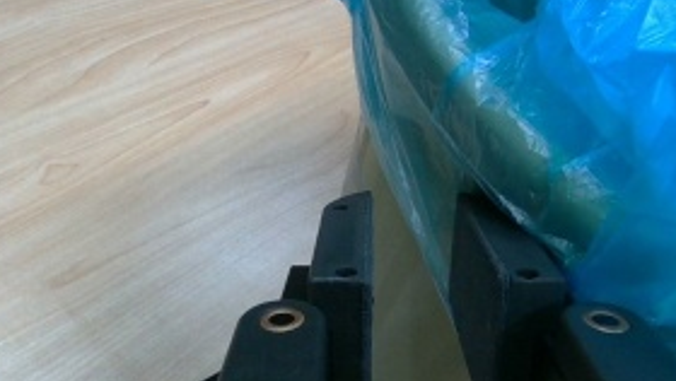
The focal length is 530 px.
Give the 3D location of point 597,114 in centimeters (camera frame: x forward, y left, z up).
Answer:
(8.5, -4.3, 1.3)

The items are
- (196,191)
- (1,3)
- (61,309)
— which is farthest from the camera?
(1,3)

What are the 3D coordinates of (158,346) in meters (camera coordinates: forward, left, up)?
(0.243, 0.083, -0.073)

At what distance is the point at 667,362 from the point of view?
0.059 meters

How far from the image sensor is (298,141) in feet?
1.144

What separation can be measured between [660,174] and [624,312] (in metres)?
0.023

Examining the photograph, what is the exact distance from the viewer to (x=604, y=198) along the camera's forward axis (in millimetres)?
80

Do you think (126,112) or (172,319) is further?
(126,112)

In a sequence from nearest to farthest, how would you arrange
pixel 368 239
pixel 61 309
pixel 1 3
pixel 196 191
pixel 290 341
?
pixel 290 341 < pixel 368 239 < pixel 61 309 < pixel 196 191 < pixel 1 3

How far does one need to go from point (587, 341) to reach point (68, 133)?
31.0 cm

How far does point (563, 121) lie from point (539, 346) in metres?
0.037

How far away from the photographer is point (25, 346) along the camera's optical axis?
0.231 meters

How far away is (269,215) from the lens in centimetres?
30.5

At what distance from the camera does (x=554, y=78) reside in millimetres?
90

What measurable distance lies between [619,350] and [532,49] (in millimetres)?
55

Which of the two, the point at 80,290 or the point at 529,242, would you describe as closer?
the point at 529,242

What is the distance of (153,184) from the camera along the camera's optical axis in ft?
0.982

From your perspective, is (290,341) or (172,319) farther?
(172,319)

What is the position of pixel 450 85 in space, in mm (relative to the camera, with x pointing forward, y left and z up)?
(94, -20, 19)

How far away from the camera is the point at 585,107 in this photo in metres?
0.086

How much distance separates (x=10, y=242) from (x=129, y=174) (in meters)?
0.067

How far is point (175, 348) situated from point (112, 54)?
0.691 feet

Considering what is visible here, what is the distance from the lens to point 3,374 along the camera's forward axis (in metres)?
0.221
